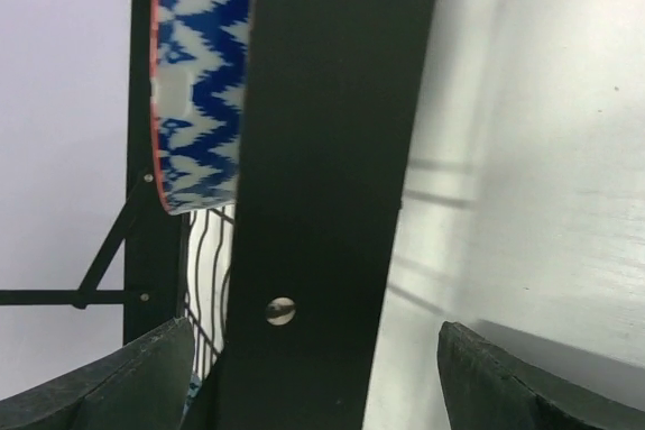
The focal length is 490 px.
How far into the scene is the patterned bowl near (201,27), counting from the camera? 0.122 meters
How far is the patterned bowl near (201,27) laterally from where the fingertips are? 0.028 meters to the left
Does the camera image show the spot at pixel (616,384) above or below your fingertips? below
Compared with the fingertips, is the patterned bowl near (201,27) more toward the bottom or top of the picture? top
